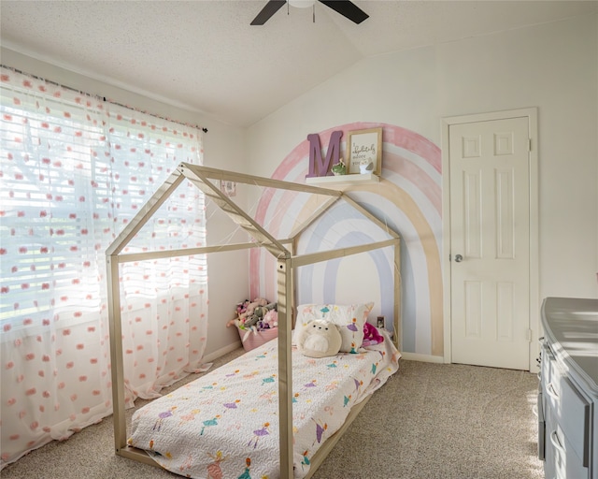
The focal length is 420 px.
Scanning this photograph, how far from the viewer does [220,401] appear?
235 centimetres

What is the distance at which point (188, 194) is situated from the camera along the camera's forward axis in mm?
3455

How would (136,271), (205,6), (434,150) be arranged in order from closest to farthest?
1. (205,6)
2. (136,271)
3. (434,150)

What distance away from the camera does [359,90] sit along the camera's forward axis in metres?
3.81

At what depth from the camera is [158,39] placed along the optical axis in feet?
8.58

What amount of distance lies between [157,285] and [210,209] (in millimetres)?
902

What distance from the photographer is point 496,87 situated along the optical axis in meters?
3.33

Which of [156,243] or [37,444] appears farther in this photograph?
[156,243]

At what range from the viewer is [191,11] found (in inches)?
97.6

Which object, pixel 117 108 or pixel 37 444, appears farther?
pixel 117 108

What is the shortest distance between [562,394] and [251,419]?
1411mm

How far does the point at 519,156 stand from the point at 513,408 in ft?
6.14

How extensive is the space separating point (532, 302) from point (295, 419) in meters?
2.24

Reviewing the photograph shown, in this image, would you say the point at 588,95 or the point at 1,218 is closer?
the point at 1,218

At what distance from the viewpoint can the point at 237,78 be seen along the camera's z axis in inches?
132

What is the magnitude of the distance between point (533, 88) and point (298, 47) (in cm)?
185

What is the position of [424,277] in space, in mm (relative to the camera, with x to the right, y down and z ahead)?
(1100, 331, 3650)

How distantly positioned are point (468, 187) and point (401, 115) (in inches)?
33.7

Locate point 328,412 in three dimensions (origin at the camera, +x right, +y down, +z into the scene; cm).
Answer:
(16, 96, 232)

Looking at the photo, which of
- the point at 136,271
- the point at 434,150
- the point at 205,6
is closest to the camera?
the point at 205,6

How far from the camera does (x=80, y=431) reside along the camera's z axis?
255 centimetres

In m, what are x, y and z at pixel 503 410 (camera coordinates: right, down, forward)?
(1.32, 1.10, 2.70)

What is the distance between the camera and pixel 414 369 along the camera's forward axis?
137 inches
